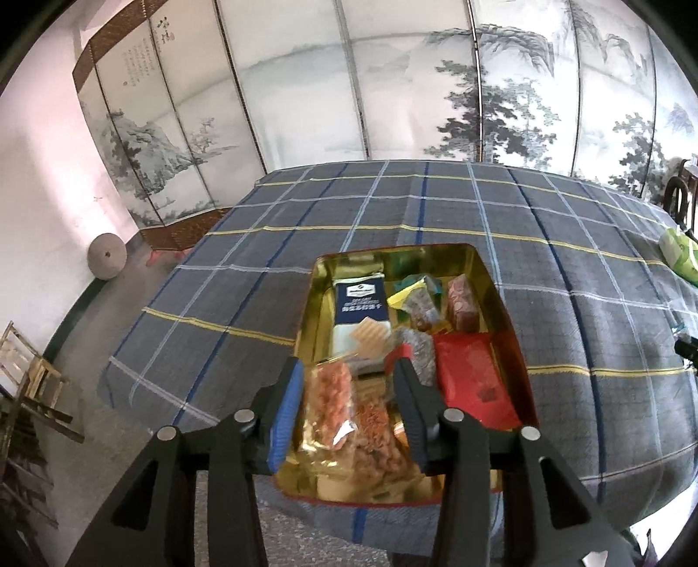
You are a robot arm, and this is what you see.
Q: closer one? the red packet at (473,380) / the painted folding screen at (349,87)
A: the red packet
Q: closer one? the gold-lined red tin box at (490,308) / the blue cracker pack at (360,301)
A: the gold-lined red tin box
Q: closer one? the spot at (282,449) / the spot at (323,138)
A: the spot at (282,449)
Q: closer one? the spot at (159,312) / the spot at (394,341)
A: the spot at (394,341)
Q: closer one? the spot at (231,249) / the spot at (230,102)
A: the spot at (231,249)
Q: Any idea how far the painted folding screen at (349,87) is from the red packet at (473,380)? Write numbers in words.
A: one hundred thirteen centimetres
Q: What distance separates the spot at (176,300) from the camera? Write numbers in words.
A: thirty-seven centimetres
